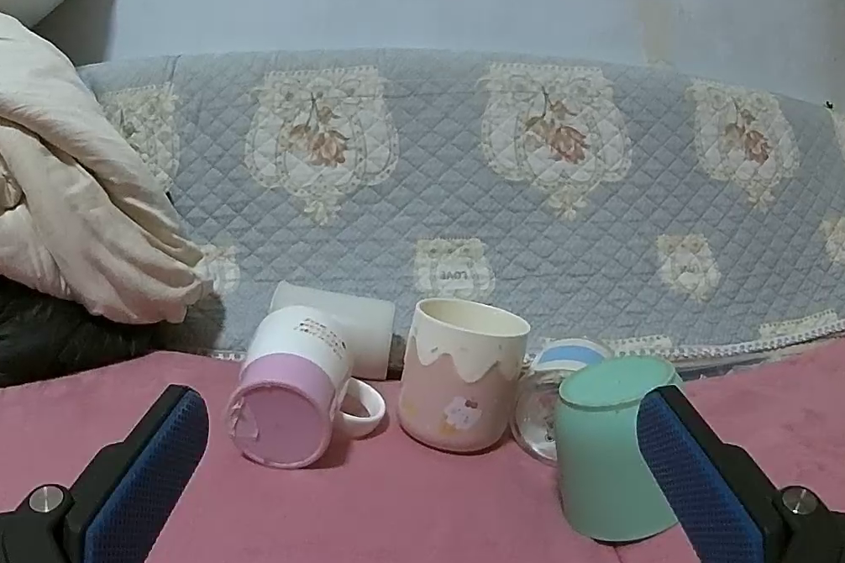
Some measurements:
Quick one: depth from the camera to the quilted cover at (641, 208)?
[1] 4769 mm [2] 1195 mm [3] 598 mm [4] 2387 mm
3
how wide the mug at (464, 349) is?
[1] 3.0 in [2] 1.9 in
1
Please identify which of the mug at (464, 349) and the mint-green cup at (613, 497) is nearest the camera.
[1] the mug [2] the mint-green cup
2
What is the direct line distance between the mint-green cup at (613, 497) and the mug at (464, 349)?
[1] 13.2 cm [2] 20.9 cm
1
